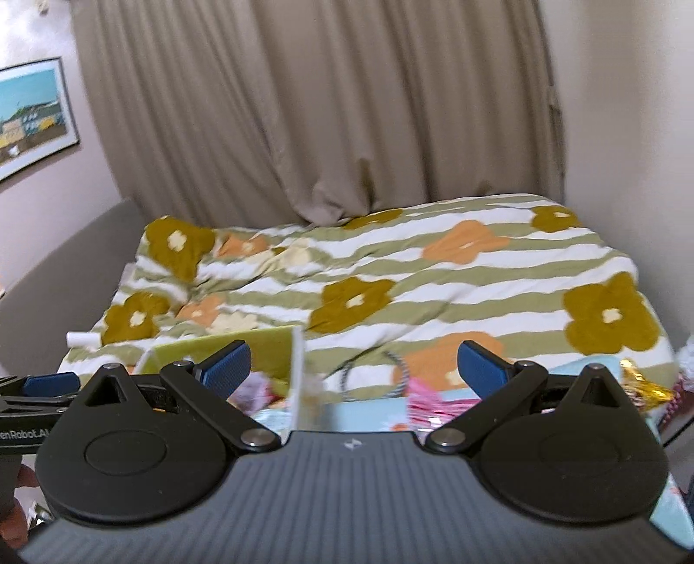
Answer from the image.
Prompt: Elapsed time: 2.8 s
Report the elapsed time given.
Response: 2.8 seconds

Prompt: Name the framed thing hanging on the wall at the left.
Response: It is a framed picture.

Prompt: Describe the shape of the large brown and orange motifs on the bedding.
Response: Flower-shaped, with rounded petals.

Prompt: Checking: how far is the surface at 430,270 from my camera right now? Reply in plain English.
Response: The estimated depth of the surface at 430,270 from the camera is 35.2 inches.

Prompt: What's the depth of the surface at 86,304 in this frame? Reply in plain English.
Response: In this image, the depth of the surface at 86,304 is roughly 38.4 inches.

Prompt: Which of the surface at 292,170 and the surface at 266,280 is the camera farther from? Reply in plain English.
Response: Of the surface at 292,170 and the surface at 266,280, the more distant from the viewpoint is the surface at 292,170.

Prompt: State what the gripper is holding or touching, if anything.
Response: The gripper doesn't appear to be holding anything.

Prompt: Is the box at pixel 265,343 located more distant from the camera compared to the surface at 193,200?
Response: No.

